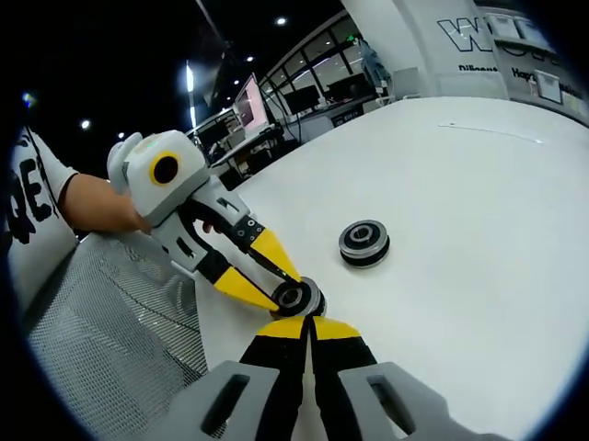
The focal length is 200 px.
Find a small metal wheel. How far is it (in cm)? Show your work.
Pixel: (364, 243)
Endpoints: (339, 249), (389, 239)
Apparent size = √((389 - 339)² + (249 - 239)²) = 51 px
Real size ≈ 4.2 cm
Depth = focal length × real size / apparent size = 200 × 4.2 / 51 = 16.5 cm
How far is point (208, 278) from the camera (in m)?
0.130
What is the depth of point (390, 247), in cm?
15.7
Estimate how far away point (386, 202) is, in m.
0.210
